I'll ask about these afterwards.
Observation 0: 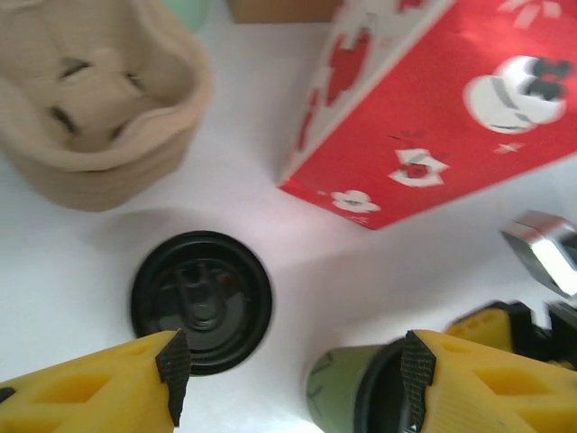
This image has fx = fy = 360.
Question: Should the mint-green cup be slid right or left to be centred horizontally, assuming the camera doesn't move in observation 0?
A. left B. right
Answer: B

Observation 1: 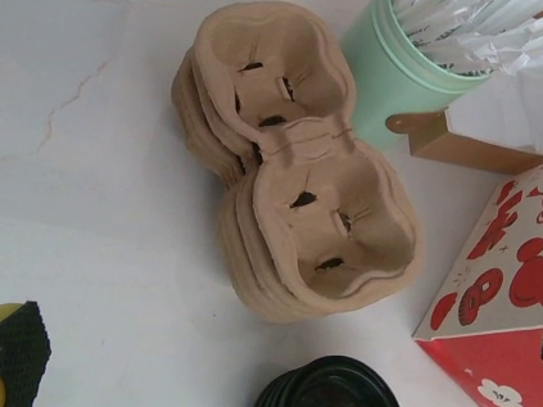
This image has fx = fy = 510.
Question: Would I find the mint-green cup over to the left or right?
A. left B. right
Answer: B

